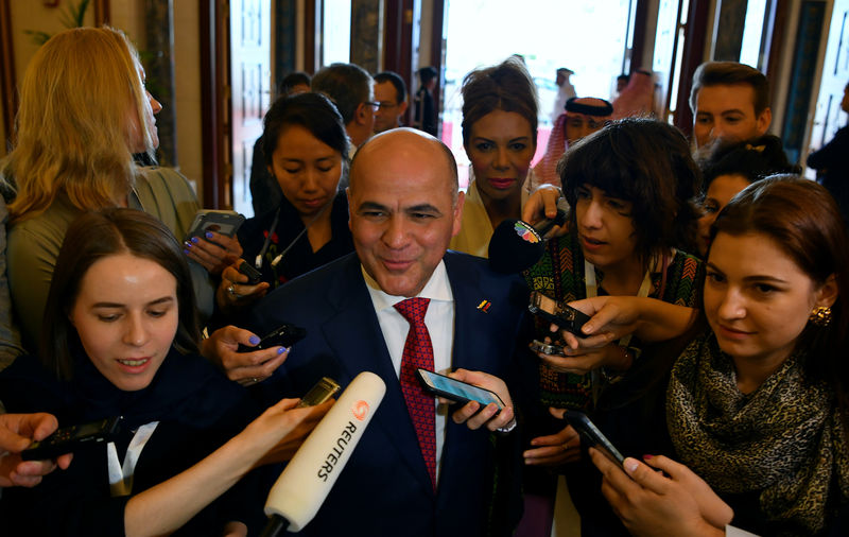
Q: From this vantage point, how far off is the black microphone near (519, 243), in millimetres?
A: About 1367 millimetres.
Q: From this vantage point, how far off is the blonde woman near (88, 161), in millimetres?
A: About 1545 millimetres.
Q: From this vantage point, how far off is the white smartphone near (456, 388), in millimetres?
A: About 1131 millimetres.
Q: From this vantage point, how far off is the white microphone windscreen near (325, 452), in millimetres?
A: About 985 millimetres.
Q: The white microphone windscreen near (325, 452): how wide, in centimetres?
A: 5.3 centimetres or so.
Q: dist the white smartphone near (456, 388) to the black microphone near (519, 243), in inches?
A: Roughly 12.9 inches in a straight line.
